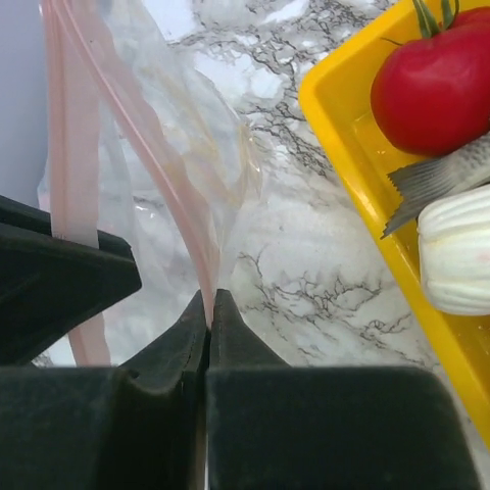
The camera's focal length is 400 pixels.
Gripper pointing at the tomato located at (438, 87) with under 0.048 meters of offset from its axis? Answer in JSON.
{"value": false}
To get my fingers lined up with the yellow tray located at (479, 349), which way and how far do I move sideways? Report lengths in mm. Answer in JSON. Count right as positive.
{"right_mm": 131}
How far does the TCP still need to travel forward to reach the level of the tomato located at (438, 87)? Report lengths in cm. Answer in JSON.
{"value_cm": 9.8}
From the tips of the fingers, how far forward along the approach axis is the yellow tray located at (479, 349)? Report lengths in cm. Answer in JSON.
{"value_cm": 0.7}
